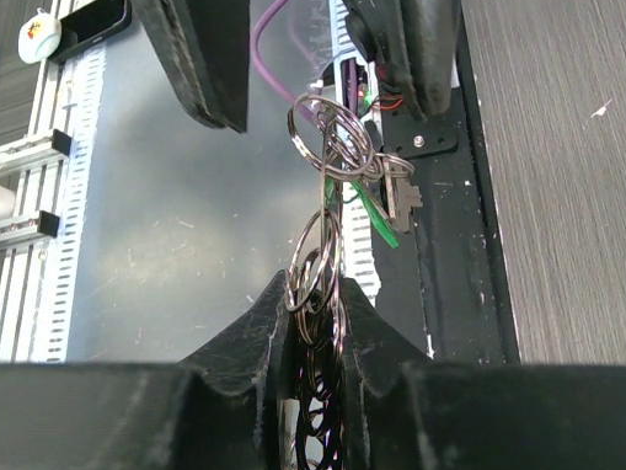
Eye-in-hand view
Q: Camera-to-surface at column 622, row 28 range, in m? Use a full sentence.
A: The z-distance from the camera to the surface at column 622, row 28 is 0.424 m.
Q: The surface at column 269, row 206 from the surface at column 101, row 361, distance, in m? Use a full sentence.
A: The actual distance between the surface at column 269, row 206 and the surface at column 101, row 361 is close to 0.250 m.
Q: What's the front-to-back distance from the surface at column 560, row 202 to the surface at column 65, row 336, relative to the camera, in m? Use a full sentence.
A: Behind the surface at column 560, row 202, at a greater camera distance, sits the surface at column 65, row 336, by 0.154 m.
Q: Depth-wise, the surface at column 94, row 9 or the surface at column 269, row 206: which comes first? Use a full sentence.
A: For the surface at column 94, row 9 versus the surface at column 269, row 206, closer to the camera is the surface at column 269, row 206.
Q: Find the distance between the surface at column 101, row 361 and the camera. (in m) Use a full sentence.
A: The range from the camera to the surface at column 101, row 361 is 0.527 m.
